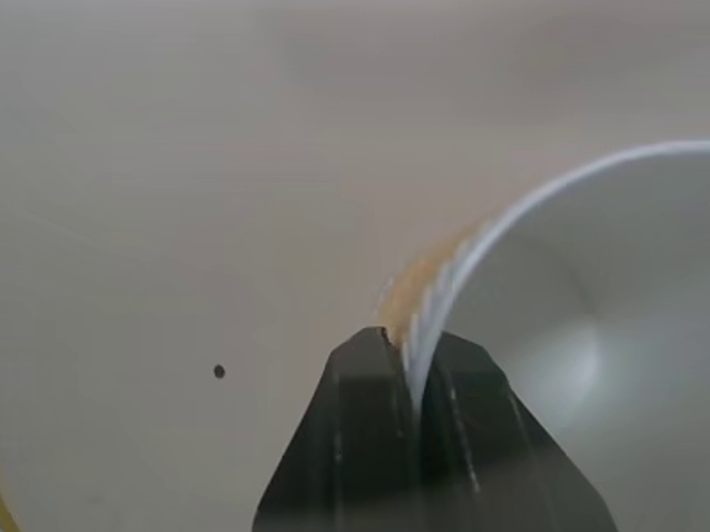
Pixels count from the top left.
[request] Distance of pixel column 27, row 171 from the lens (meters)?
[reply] It's about 0.146 m away.
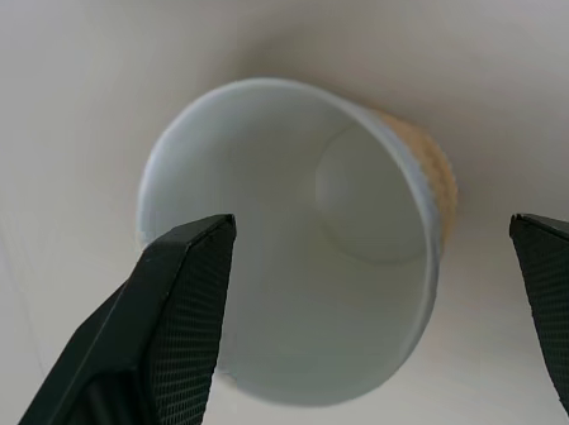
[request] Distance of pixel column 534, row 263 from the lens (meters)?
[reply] It's about 0.092 m away.
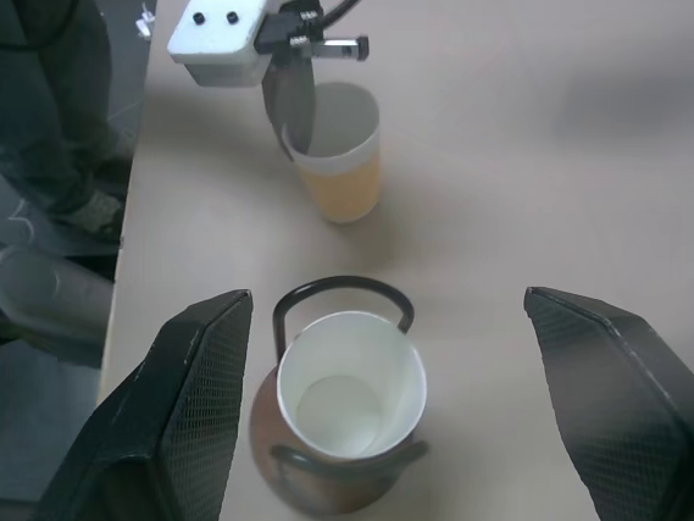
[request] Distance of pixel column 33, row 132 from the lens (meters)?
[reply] It's about 0.837 m away.
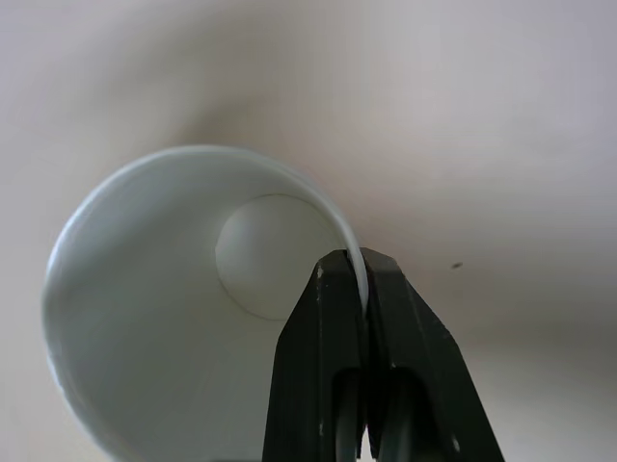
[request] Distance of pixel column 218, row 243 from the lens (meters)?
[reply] It's about 0.147 m away.
